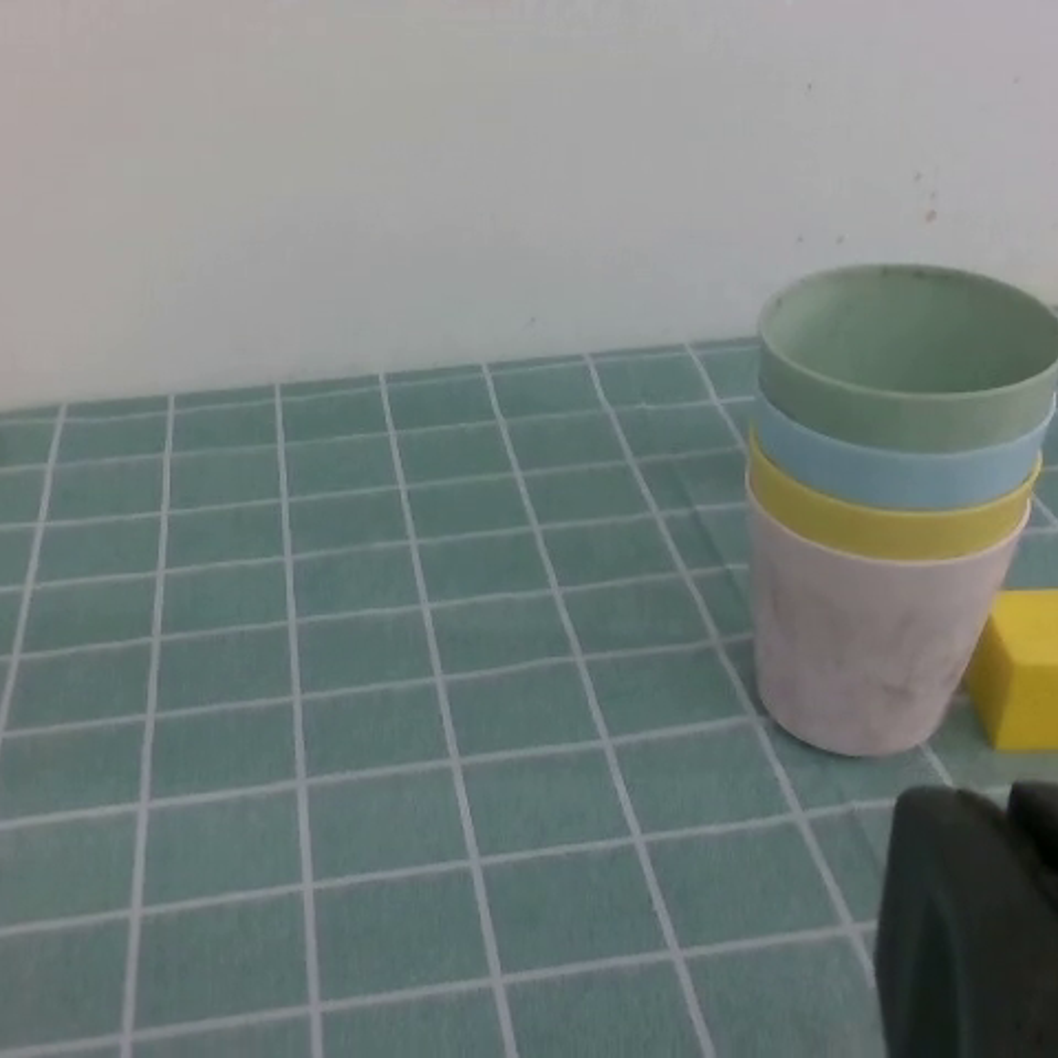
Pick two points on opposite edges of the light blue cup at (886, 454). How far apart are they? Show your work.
True span ~ 6.9 cm
Edges: (764, 450), (1035, 459)
Span in the image = sqrt((1035 - 764)**2 + (459 - 450)**2) = 271 px
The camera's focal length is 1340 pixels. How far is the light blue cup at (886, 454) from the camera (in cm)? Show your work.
Depth = focal length * true span / span in the image = 1340 * 6.9 / 271 = 34.1 cm
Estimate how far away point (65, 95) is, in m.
0.553
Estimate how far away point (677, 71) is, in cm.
58.4
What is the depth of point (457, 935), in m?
0.371
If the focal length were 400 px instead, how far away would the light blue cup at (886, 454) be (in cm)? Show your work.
Depth = focal length * true span / span in the image = 400 * 6.9 / 271 = 10.2 cm
